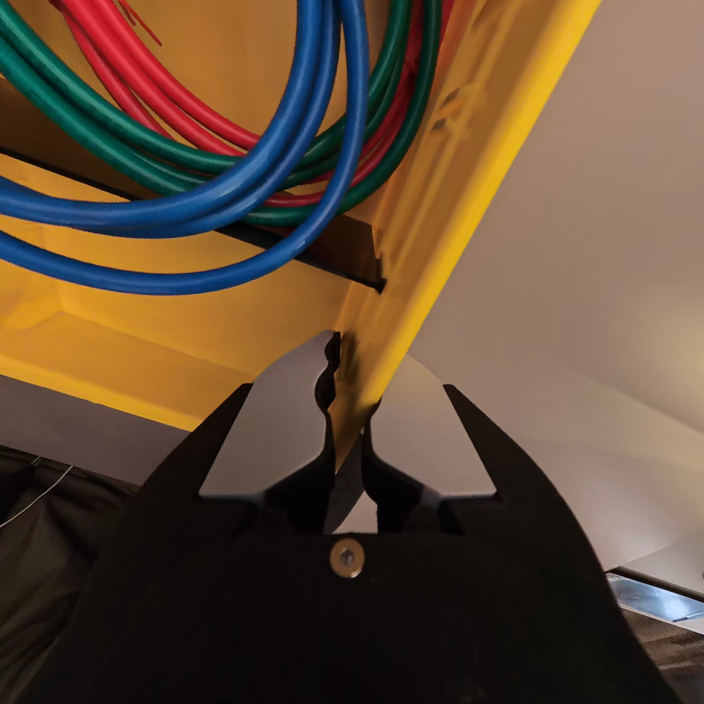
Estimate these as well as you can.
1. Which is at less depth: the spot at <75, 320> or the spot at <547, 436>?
the spot at <75, 320>
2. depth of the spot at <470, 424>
0.081 m
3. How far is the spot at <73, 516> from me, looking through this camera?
0.387 m
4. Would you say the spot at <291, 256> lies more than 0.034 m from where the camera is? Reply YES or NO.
YES
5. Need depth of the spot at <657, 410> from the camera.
0.203 m
